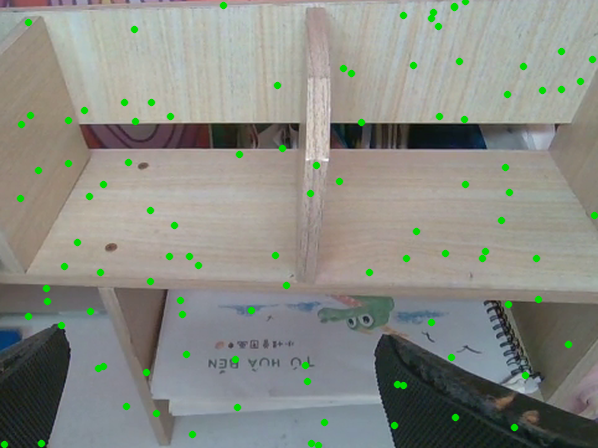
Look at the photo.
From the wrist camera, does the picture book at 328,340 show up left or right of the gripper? right
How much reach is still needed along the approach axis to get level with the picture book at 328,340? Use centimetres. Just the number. 14.0
